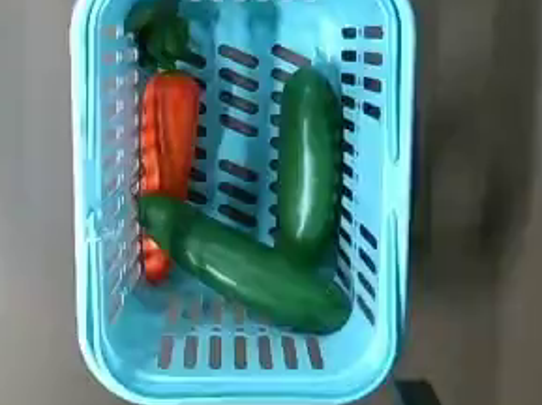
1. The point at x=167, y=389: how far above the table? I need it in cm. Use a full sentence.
The point at x=167, y=389 is 14.9 cm above the table.
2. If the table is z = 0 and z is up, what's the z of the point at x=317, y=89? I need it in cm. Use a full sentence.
The point at x=317, y=89 is 2.8 cm above the table.
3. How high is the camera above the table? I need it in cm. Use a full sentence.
The lens's height over the table is 57.2 cm.
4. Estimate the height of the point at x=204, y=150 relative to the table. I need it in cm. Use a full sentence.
Measured up from the table, the point at x=204, y=150 is at 0.0 cm.
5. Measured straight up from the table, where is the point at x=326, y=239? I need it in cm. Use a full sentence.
Relative to the table, the height of the point at x=326, y=239 is 4.3 cm.
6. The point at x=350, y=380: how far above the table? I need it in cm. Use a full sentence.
The point at x=350, y=380 is 14.3 cm above the table.
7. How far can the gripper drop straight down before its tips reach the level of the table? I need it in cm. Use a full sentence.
The fingertips are 42.5 cm off the table.
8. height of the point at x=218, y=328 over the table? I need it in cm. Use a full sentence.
Relative to the table, the height of the point at x=218, y=328 is 7.3 cm.
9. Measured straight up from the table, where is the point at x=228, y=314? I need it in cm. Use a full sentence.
The point at x=228, y=314 is 5.5 cm above the table.
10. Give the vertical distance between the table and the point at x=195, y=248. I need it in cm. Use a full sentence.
The point at x=195, y=248 is 7.2 cm above the table.
